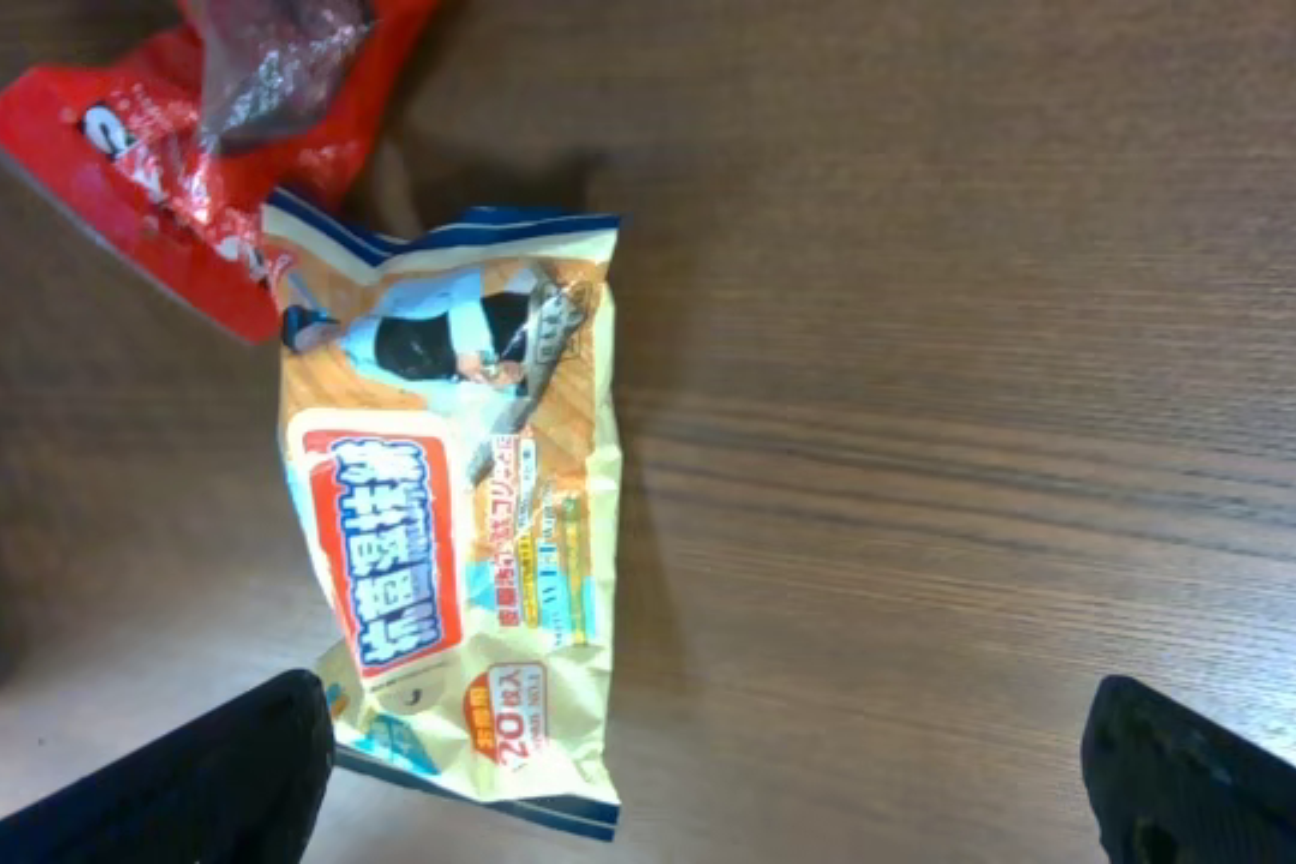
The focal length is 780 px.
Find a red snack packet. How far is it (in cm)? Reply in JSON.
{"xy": [159, 140], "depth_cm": 25.9}
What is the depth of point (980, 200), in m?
0.215
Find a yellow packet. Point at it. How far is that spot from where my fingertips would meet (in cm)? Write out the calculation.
Where the fingertips would meet: pixel (701, 715), depth ≈ 9.5 cm
Yellow packet: pixel (447, 411), depth ≈ 23.1 cm
Ahead = object depth − fingertip depth = 23.1 − 9.5 = 13.6 cm
Right of the fingertips ≈ -7.6 cm
Down from the fingertips ≈ -4.0 cm
Straight-line distance = √(ahead² + right² + down²) = √(13.6² + (-7.6)² + (-4.0)²) = 16.1 cm
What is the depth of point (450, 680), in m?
0.262
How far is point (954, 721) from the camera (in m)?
0.254
